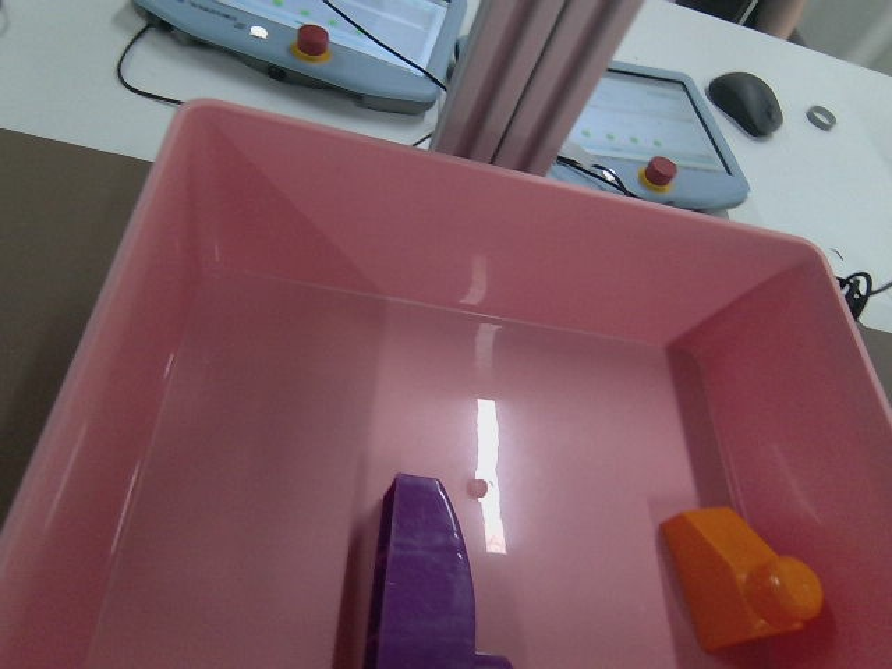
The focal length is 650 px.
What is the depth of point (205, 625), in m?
0.252
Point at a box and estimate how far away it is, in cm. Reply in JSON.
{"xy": [336, 312], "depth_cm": 35.2}
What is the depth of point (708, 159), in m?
0.695
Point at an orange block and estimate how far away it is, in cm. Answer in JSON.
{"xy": [747, 593], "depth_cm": 28.3}
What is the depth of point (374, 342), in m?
0.349
